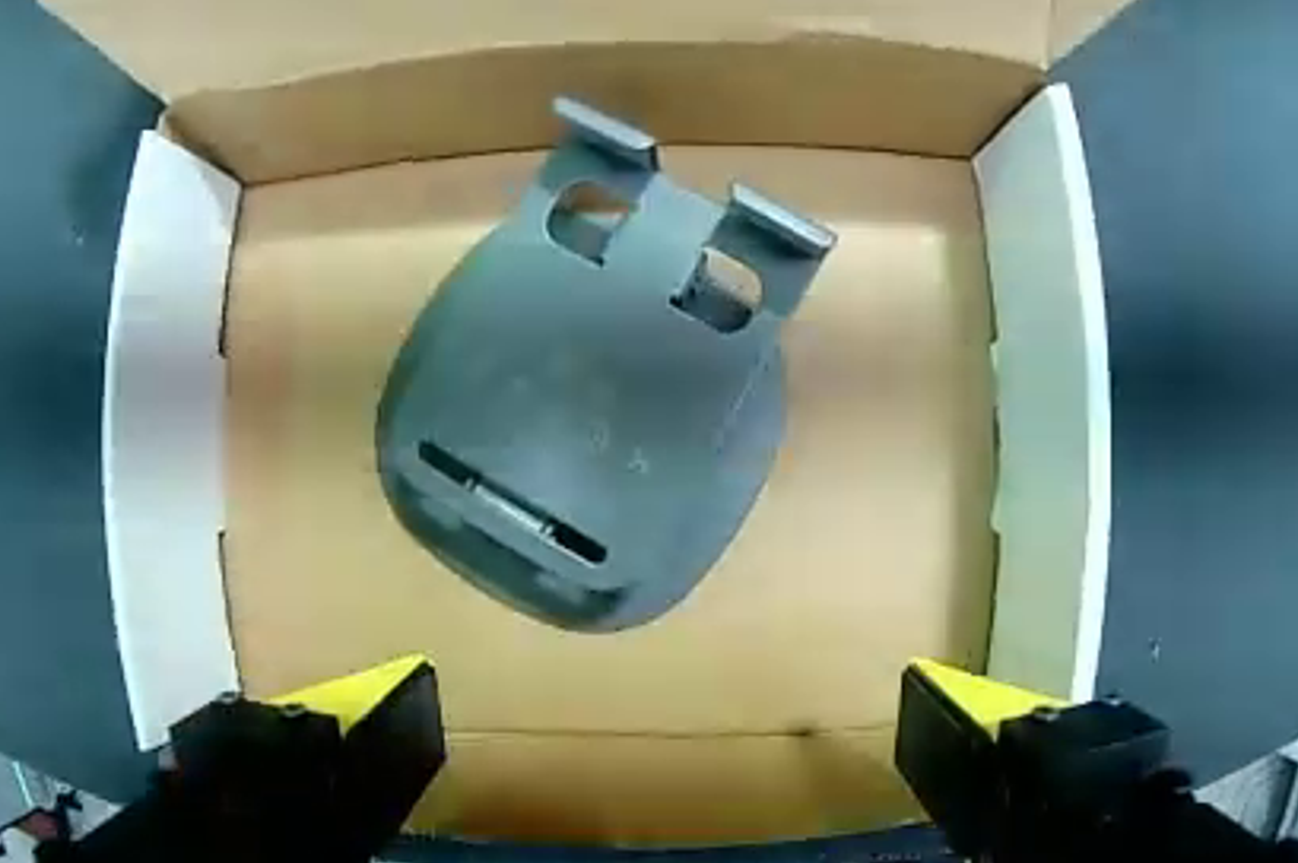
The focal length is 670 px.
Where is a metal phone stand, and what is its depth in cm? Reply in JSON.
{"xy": [582, 433], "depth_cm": 12.3}
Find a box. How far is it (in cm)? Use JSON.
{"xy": [169, 433], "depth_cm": 12.6}
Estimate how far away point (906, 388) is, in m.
0.139
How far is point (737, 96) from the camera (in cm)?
12.4
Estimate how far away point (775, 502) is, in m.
0.139
